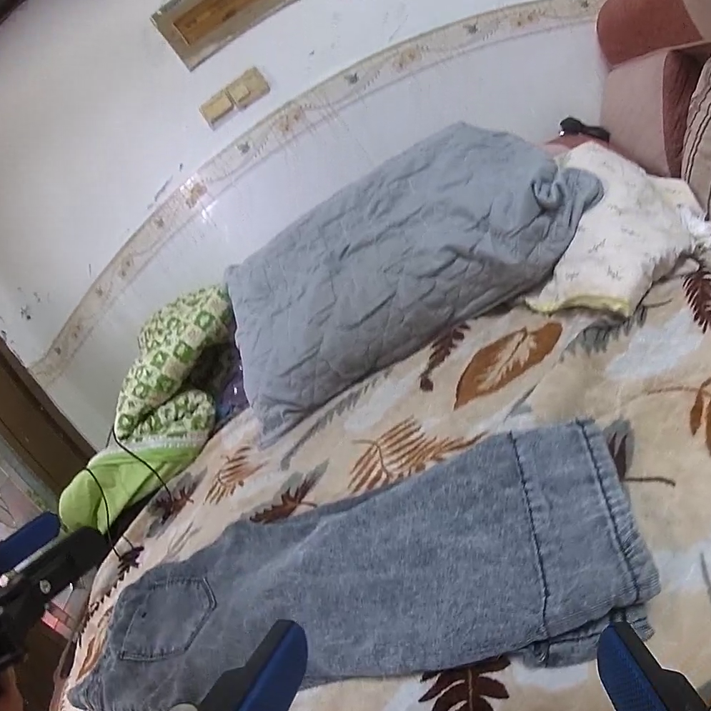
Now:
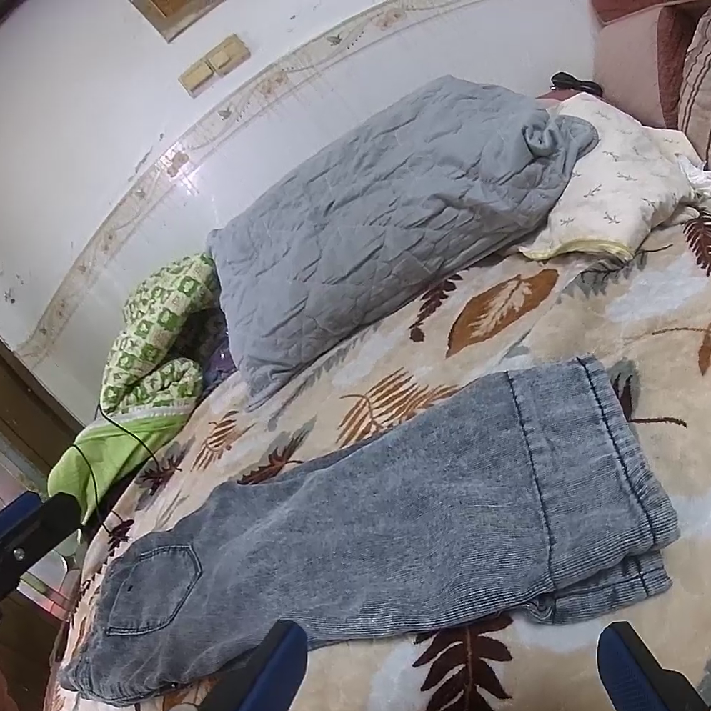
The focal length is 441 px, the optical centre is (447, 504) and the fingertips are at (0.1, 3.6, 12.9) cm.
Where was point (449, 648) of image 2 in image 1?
[452, 686]
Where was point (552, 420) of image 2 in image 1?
[551, 480]
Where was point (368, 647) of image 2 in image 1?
[378, 683]
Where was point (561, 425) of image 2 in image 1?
[559, 484]
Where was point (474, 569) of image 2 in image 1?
[477, 616]
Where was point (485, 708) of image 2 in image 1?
out of view
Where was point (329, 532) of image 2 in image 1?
[342, 576]
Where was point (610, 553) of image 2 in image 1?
[598, 606]
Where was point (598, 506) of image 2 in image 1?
[590, 562]
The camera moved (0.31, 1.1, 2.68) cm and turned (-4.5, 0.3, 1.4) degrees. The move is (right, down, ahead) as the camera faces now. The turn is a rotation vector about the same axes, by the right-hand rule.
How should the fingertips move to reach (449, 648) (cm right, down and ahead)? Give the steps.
Same point in image 1: (452, 686)
Lens distortion: small
Corrected for the turn = (452, 686) rotated by (4.5, -0.3, -1.4) degrees = (453, 647)
Disparity in x = 453 - 449 = 4 px, too small to triangulate
Depth ≈ 23.7 cm
Right of the camera ≈ 0.1 cm
Down from the camera ≈ 8.0 cm
Offset = (right, down, depth) - fingertips = (0.1, 8.0, 23.7) - (0.1, 3.6, 12.9) = (0.0, 4.4, 10.8) cm
Between the fingers? no
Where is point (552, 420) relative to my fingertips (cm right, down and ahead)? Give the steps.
Same point in image 1: (551, 480)
Lens distortion: too large to triangulate
Depth ≈ 27.2 cm
Right of the camera ≈ 6.7 cm
Down from the camera ≈ -5.4 cm
Offset = (right, down, depth) - fingertips = (6.7, -5.4, 27.2) - (0.1, 3.6, 12.9) = (6.6, -9.0, 14.3) cm
Between the fingers? no
